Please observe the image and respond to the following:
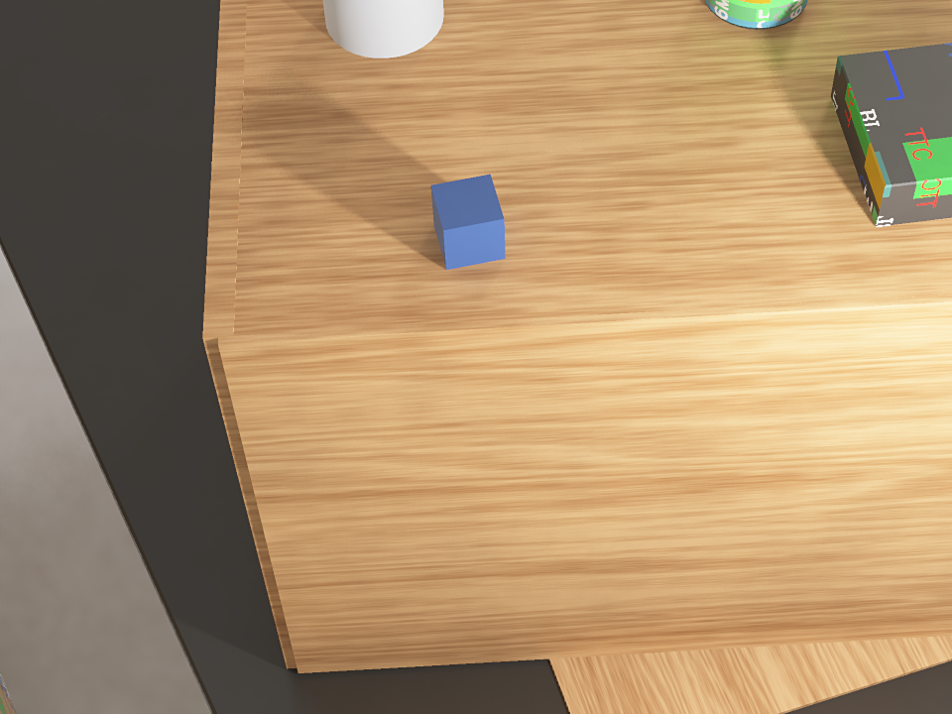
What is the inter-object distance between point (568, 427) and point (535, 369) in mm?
51

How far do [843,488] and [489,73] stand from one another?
27.4 centimetres

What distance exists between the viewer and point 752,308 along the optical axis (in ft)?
2.627

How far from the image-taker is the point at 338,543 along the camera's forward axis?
3.085 ft

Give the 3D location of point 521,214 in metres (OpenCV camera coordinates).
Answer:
(0.021, -0.066, 0.838)

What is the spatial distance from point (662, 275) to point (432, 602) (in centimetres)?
27.1

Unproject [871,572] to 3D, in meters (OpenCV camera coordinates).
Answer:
(0.216, 0.118, 0.991)

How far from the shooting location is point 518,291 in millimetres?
811

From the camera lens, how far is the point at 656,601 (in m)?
1.006

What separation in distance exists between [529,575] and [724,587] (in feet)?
0.362

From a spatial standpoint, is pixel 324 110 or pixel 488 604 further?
pixel 488 604

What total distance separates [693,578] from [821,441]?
13.9 centimetres

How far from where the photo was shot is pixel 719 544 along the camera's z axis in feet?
3.148

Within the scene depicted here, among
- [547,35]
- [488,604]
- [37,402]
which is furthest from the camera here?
[37,402]

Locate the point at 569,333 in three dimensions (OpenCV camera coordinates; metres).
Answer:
(0.042, -0.010, 0.805)

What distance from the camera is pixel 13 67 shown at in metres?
1.365

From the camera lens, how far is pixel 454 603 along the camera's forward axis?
997mm

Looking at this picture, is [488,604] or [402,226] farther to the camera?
[488,604]

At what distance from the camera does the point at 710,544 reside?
0.959m

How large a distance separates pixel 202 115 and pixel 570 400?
1.890ft

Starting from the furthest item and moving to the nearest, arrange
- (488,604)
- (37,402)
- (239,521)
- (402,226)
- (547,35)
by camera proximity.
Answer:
(37,402) → (239,521) → (488,604) → (547,35) → (402,226)

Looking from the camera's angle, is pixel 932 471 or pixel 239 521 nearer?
pixel 932 471

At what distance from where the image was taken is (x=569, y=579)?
0.982 m
